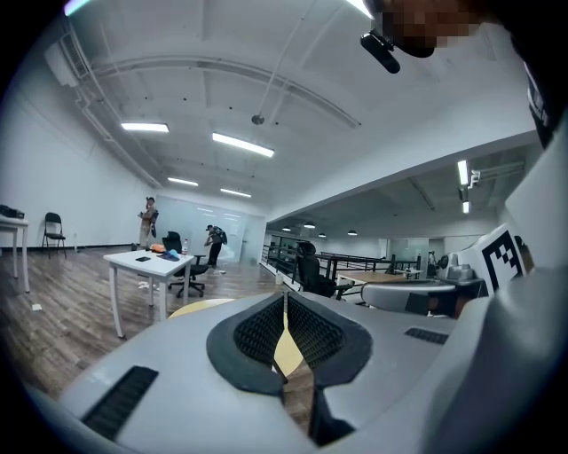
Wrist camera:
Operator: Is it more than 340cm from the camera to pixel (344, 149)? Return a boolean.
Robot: false
